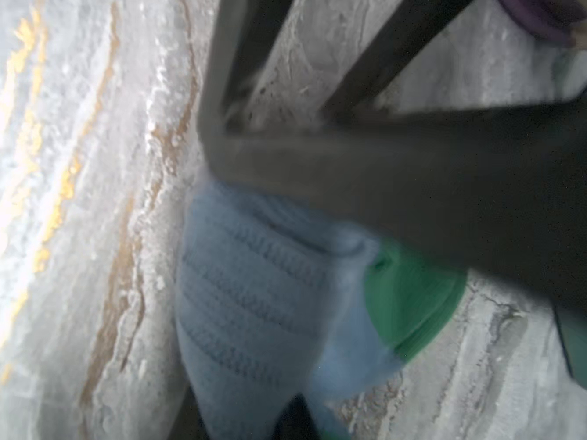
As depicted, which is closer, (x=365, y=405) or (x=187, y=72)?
(x=187, y=72)

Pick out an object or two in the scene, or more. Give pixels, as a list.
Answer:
- light blue sock (255,289)

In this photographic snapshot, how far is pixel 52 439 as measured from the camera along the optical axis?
7.6 centimetres

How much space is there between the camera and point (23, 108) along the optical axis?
0.199 feet

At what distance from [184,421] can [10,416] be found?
0.050 m

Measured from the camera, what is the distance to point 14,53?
2.29 inches

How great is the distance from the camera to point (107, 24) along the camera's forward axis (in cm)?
6.9

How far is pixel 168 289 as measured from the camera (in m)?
0.089

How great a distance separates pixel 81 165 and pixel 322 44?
9.2 cm

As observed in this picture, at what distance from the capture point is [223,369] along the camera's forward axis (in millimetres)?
61

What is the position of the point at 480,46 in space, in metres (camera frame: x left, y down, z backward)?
(-0.096, -0.086, -0.172)

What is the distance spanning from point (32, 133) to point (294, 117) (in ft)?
0.266

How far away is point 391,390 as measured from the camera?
0.165 metres

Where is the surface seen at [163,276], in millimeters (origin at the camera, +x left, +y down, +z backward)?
(41, 17, -88)

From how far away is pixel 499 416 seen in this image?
242mm

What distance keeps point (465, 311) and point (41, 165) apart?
216mm

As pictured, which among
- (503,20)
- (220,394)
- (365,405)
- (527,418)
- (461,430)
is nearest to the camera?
(220,394)
